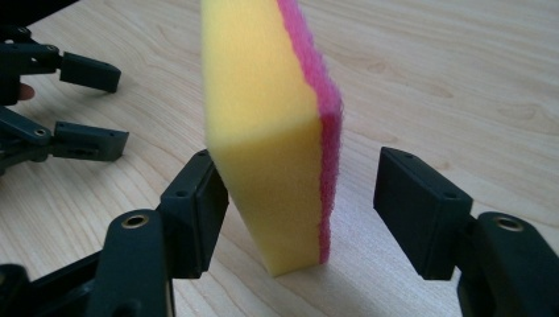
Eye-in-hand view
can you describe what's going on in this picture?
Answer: a yellow sponge with a pink scouring layer is standing on a light wood-grain surface, between two dark gripper jaws. part of another dark gripper-like device shows at the left edge.
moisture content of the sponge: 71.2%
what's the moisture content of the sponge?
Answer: 71.2%
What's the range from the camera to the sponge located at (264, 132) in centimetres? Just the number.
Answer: 5.9
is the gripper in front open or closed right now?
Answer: it's open, with its jaws apart on either side of the sponge.
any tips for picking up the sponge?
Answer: squeeze gently, it's soft
